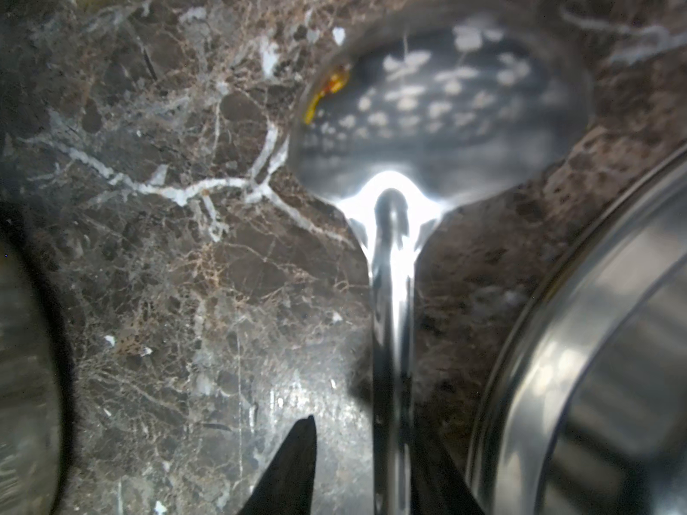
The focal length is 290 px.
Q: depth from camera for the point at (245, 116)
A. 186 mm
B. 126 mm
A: B. 126 mm
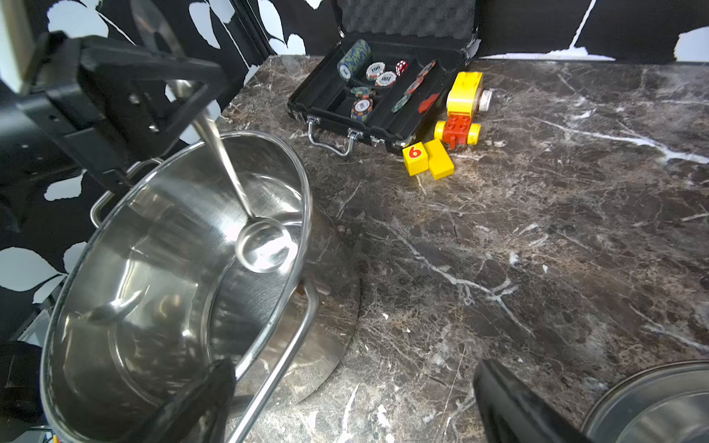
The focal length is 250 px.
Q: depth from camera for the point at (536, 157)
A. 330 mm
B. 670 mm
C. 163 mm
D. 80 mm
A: A. 330 mm
